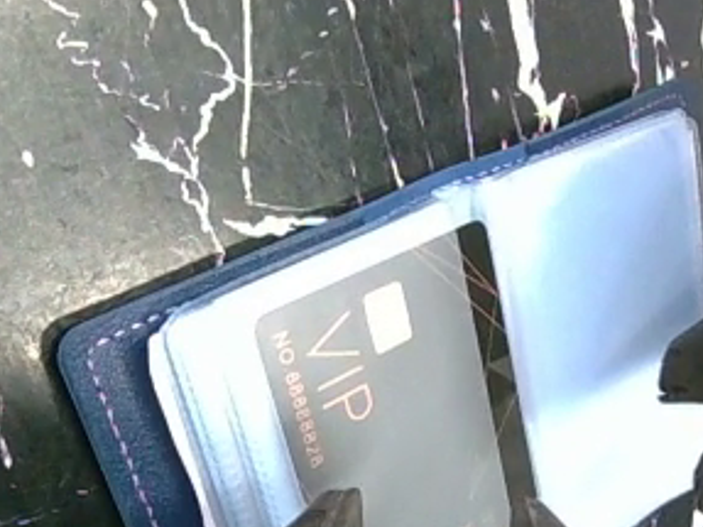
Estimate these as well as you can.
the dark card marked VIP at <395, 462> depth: 175mm.
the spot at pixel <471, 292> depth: 184mm.
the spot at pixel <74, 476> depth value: 151mm.
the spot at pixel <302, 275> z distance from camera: 160mm.
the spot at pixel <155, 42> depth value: 156mm.
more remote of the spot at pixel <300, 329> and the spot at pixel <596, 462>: The spot at pixel <596, 462>.
